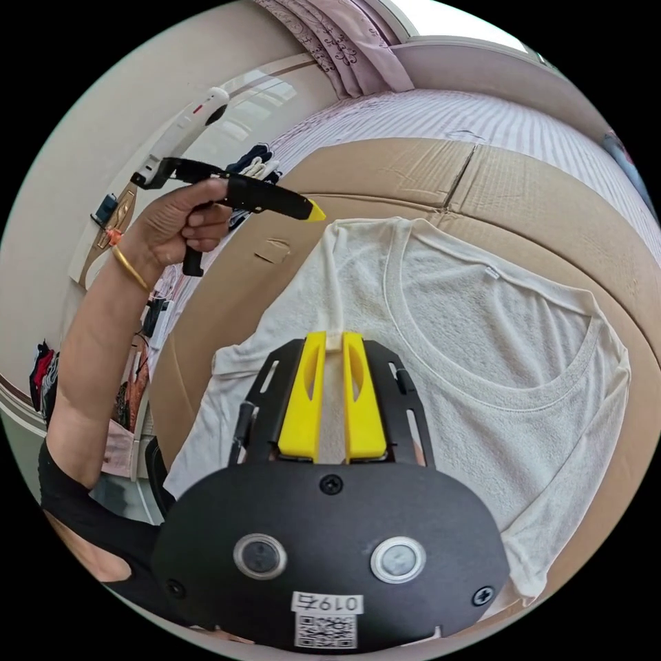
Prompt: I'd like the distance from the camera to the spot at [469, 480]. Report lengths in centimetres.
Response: approx. 13.4 cm

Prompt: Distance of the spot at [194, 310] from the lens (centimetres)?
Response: approx. 52.7 cm

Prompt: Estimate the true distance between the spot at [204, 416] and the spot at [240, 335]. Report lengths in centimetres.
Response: approx. 19.3 cm

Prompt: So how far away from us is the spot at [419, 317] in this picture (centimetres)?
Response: approx. 21.5 cm

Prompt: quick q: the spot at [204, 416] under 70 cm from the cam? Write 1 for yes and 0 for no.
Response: 1

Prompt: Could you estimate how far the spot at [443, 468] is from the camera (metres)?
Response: approx. 0.151 m

